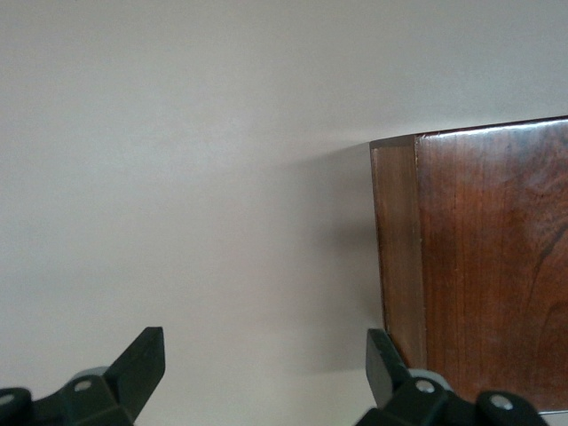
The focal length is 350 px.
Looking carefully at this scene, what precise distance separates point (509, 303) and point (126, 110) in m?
0.61

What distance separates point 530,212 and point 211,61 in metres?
0.49

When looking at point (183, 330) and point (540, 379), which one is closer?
point (540, 379)

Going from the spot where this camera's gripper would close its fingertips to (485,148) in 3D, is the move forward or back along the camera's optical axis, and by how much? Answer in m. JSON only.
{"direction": "forward", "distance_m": 0.190}

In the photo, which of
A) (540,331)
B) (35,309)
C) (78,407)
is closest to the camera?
(78,407)

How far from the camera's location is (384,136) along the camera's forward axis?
56.1cm

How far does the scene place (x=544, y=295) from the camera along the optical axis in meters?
0.38

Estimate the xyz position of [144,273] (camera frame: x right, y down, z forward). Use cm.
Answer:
(-25.3, 10.1, 60.7)

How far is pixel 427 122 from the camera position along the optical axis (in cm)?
55.7

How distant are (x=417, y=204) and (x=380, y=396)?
0.890ft

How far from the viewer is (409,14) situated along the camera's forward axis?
0.53 metres

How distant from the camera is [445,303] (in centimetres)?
38.4

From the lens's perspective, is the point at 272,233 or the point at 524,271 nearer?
the point at 524,271

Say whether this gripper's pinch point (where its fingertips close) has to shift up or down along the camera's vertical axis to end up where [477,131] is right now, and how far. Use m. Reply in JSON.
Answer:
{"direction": "up", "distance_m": 0.150}

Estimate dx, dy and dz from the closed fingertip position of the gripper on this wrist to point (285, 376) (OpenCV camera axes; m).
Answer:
(0.008, 0.236, 0.474)

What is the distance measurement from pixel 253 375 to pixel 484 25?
0.71 metres

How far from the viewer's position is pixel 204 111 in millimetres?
559

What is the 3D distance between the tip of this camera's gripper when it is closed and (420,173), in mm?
270

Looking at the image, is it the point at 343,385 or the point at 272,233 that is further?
the point at 343,385

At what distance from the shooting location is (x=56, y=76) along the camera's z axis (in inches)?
21.72

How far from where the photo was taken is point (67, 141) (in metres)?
0.57

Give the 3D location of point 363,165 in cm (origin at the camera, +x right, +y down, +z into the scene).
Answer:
(12.7, -8.5, 57.0)

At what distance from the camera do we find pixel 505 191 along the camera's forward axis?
1.187ft

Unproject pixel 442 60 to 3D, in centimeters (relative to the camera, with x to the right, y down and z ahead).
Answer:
(24.7, -24.7, 54.1)

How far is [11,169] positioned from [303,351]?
23.44 inches

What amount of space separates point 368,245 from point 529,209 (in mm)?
263

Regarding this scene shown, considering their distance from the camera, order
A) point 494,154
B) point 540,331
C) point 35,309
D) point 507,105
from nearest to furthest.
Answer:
point 494,154 < point 540,331 < point 507,105 < point 35,309
